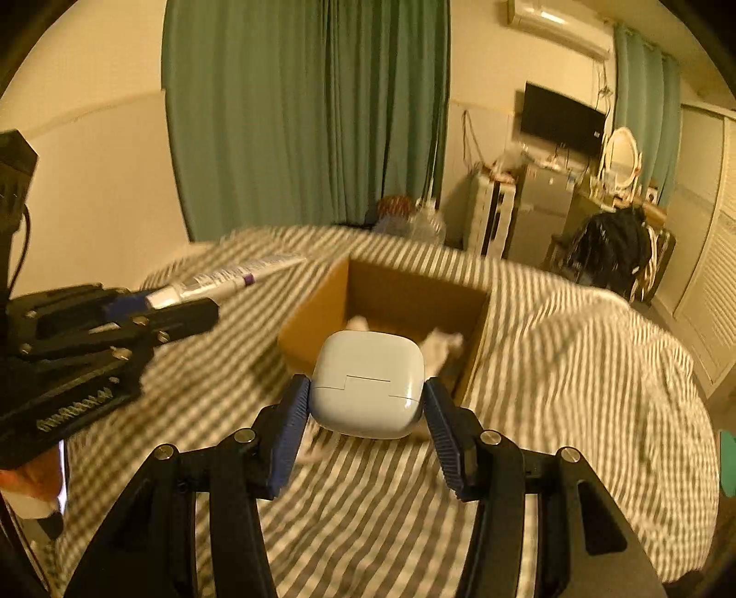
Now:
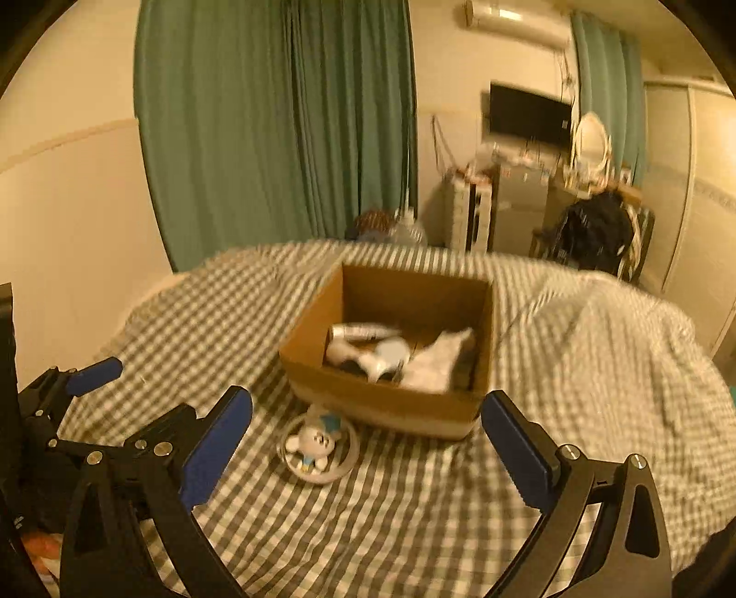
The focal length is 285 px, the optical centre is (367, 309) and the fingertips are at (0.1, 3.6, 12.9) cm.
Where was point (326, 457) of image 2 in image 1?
[311, 439]
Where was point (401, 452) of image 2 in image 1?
[379, 444]
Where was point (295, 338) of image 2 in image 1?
[297, 324]
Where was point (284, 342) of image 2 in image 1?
[286, 326]
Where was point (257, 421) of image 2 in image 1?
[252, 398]
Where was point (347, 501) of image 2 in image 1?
[323, 483]
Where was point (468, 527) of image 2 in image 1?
[424, 523]
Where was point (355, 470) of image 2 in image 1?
[335, 455]
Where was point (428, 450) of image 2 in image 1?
[405, 445]
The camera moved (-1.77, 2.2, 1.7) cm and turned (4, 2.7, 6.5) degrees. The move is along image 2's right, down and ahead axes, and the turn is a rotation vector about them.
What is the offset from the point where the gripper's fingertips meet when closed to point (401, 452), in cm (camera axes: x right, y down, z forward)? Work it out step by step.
In image 1: (379, 444)
Lens distortion: small
Without the rotation = (379, 444) rotated by (-4, -2.7, -6.5) degrees = (383, 467)
Shift in x = 383 - 401 = -18 px
Pixels from centre = 383 - 367 = 16 px
Depth = (focal length * move right - pixels from centre * move ahead) / shift = (285 * (-1.77) - 16 * 1.7) / (-18) = (-504.45 - 27.2) / (-18) = -531.65 / (-18) = 29.5 cm
Right of the camera ≈ 3.9 cm
Down from the camera ≈ 16.4 cm
From the fingertips = (right, down, depth) - fingertips = (3.9, 16.4, 29.5) - (0.1, 3.6, 12.9) = (3.8, 12.8, 16.6) cm
Between the fingers? no
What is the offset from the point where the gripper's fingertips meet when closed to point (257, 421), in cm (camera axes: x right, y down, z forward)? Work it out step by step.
In image 1: (252, 398)
Lens distortion: too large to triangulate
Depth by eye ≈ 30.4 cm
Right of the camera ≈ -13.1 cm
Down from the camera ≈ 13.4 cm
From the fingertips = (right, down, depth) - fingertips = (-13.1, 13.4, 30.4) - (0.1, 3.6, 12.9) = (-13.2, 9.8, 17.5) cm
Between the fingers? no
